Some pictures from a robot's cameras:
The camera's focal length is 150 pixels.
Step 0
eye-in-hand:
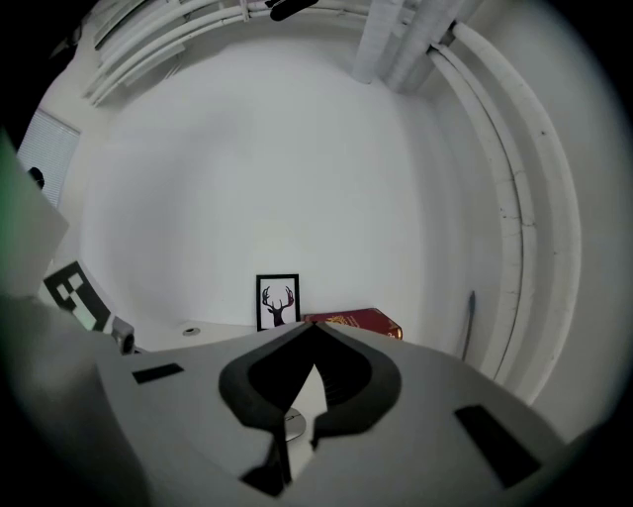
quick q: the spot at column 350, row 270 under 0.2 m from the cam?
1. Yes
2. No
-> 2. No
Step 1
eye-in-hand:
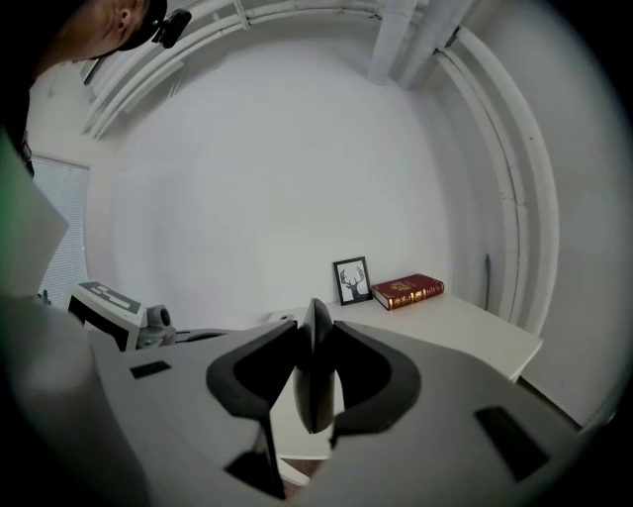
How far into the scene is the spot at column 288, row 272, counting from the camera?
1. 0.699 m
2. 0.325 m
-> 1. 0.699 m
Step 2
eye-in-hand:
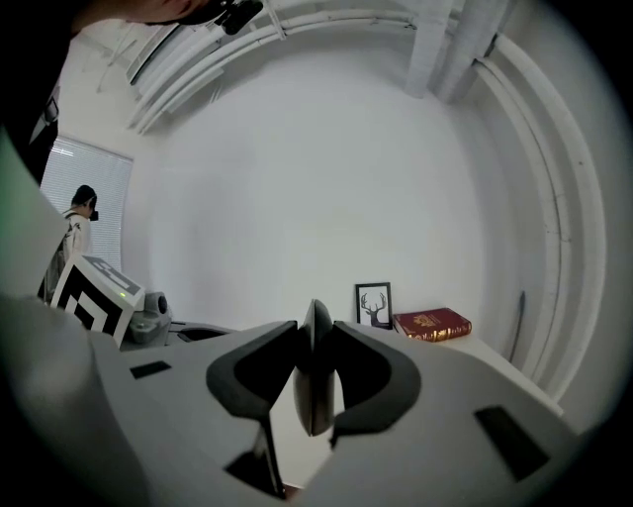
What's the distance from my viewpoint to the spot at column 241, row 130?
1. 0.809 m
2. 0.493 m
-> 1. 0.809 m
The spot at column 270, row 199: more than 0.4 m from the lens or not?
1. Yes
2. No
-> 1. Yes
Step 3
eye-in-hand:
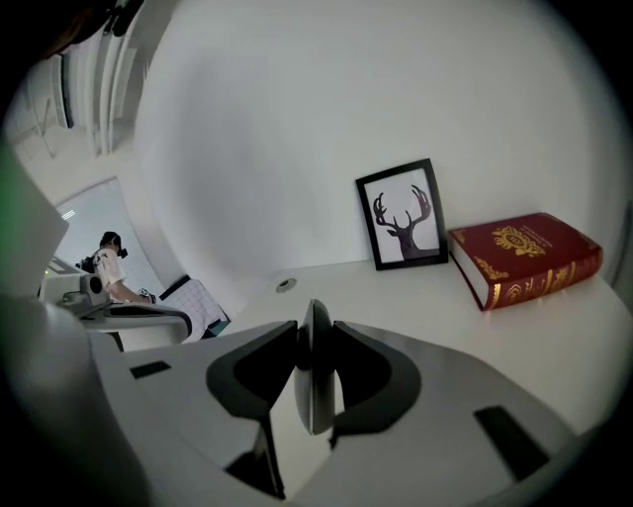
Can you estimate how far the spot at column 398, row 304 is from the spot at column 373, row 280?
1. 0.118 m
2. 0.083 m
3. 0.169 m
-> 2. 0.083 m
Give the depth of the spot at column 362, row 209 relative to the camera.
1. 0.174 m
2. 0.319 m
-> 2. 0.319 m
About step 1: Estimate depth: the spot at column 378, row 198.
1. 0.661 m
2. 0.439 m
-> 1. 0.661 m
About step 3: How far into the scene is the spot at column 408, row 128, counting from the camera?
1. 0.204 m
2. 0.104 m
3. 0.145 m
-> 1. 0.204 m
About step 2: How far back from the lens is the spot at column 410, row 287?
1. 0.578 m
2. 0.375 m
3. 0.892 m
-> 1. 0.578 m
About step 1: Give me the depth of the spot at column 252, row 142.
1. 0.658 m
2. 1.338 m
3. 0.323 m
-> 1. 0.658 m
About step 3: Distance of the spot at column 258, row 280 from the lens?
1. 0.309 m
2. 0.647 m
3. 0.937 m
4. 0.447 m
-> 2. 0.647 m
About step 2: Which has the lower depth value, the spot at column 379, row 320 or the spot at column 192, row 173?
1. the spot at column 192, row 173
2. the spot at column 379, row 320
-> 2. the spot at column 379, row 320
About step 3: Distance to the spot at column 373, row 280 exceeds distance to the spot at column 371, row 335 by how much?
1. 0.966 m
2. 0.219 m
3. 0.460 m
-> 2. 0.219 m
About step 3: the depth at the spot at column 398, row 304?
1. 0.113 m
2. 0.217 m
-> 2. 0.217 m
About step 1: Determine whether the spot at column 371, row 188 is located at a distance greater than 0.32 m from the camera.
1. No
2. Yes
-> 2. Yes
